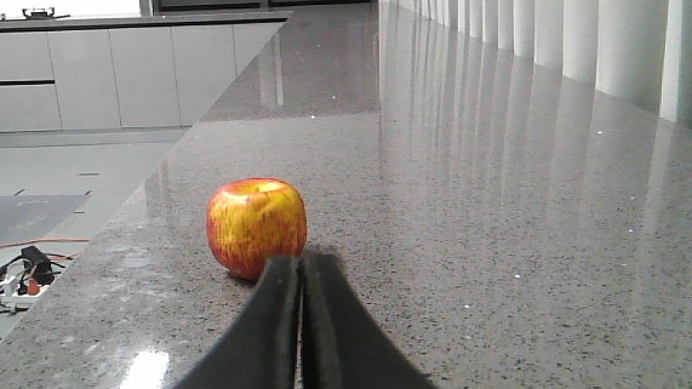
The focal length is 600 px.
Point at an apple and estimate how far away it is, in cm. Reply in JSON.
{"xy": [256, 227], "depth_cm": 40.4}
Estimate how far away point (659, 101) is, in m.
0.94
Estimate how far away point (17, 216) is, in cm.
292.0
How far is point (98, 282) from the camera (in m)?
0.44
